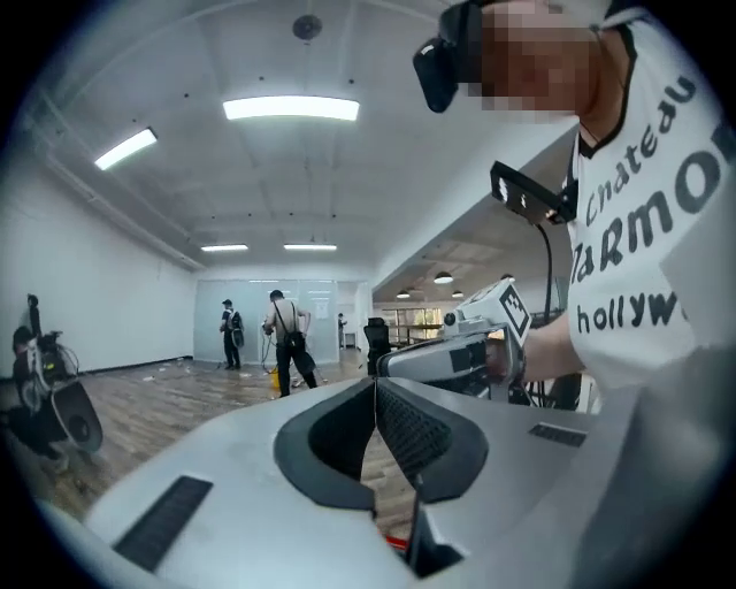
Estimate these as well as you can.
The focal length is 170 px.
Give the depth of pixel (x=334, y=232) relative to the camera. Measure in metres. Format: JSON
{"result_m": 4.95}
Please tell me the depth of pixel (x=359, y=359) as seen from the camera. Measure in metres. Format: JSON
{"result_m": 4.97}
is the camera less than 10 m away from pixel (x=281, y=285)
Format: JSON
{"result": true}
